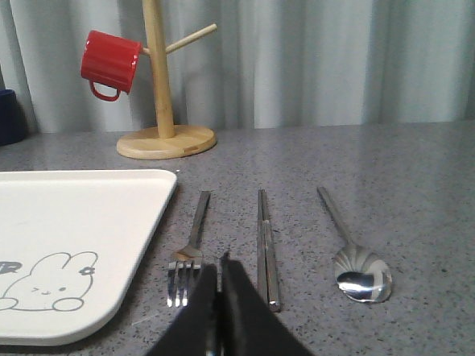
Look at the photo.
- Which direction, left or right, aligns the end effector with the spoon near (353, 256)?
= right
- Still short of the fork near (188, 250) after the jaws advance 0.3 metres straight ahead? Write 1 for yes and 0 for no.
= 0
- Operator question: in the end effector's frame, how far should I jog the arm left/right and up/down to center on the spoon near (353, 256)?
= right: 0.099 metres; down: 0.084 metres
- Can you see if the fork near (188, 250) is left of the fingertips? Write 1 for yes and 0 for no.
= 1
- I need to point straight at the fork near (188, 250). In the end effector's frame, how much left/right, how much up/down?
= left: 0.023 metres; down: 0.078 metres
